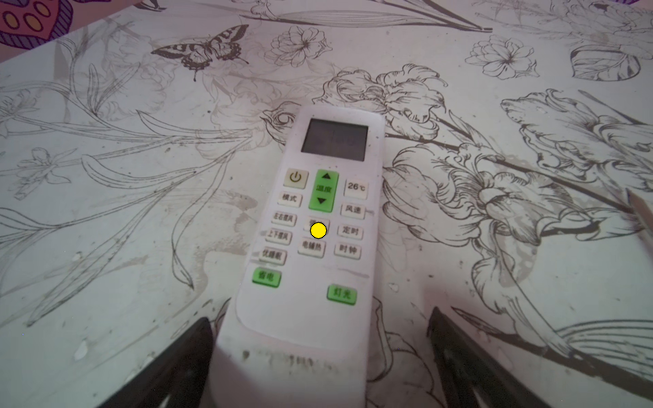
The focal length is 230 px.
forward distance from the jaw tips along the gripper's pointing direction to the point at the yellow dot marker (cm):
2.5
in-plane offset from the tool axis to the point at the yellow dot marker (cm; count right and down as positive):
(0.0, -2.9)
